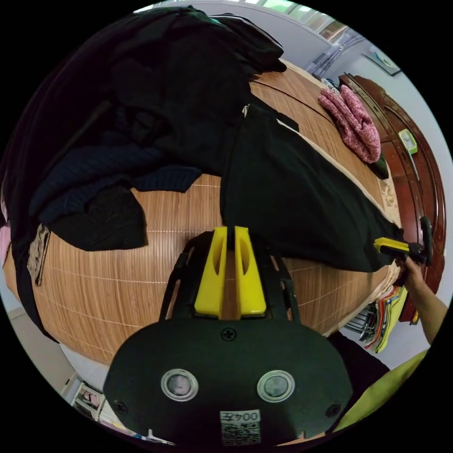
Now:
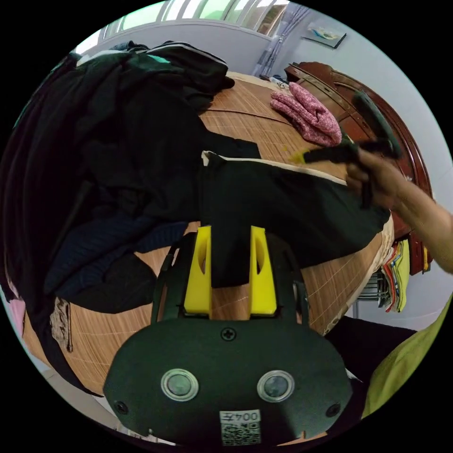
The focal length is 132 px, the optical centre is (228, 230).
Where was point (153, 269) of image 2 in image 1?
[144, 212]
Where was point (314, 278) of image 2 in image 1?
[320, 283]
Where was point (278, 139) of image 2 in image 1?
[318, 131]
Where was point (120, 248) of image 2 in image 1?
[115, 177]
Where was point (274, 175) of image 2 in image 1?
[309, 158]
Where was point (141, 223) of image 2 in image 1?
[148, 155]
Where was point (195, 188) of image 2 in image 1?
[221, 139]
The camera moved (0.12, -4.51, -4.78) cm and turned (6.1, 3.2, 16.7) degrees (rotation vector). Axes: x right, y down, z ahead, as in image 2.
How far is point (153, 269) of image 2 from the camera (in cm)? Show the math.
Match in image 1: (144, 212)
Lens distortion: too large to triangulate
Estimated depth ≈ 23.4 cm
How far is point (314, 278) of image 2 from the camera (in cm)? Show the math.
Match in image 1: (320, 283)
Lens distortion: too large to triangulate
Estimated depth ≈ 32.2 cm
